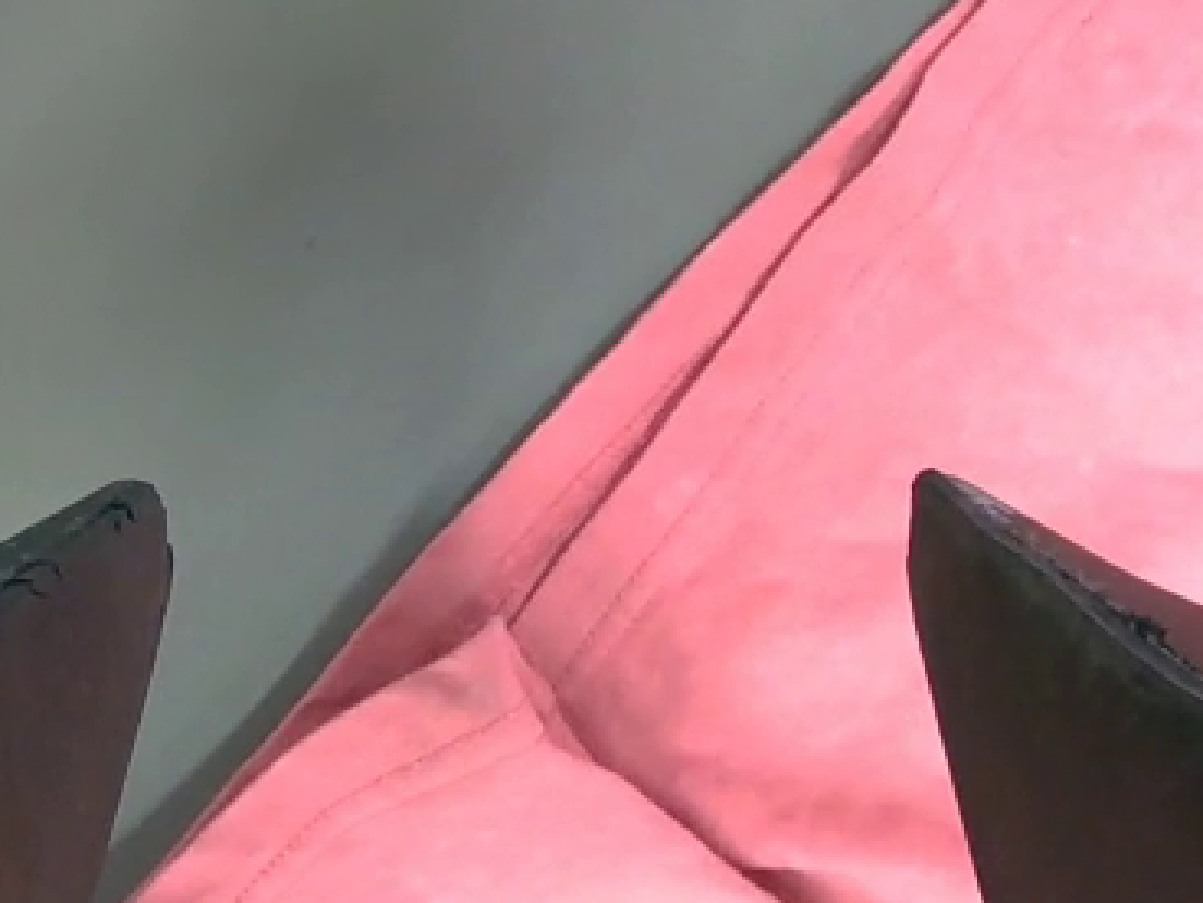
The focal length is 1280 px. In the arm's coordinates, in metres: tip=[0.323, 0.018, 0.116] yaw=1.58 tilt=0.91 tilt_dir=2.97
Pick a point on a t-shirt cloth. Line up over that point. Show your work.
T-shirt cloth: pixel (1171, 253)
Spot straight below the gripper: (422, 455)
Error right in the image: about 0.161 m
Error up in the image: about 0.041 m
Image right, in the arm's axes = (cos(yaw), sin(yaw)) = (cos(1.58), sin(1.58)) = (-0.009, 1.000)
Image up, in the arm's axes = (-sin(yaw), cos(yaw)) = (-1.000, -0.009)
Move = error right * image right + error up * image up = 0.161 * (-0.009, 1.000) + 0.041 * (-1.000, -0.009) = (-0.042, 0.161) m
Target = tip + move = (0.323, 0.018) + (-0.042, 0.161) = (0.281, 0.179) m
Length of the move = sqrt((-0.042)^2 + 0.161^2) = 0.166 m
Already lined up (within 0.02 m)? 0.166 >= 0.02, so no
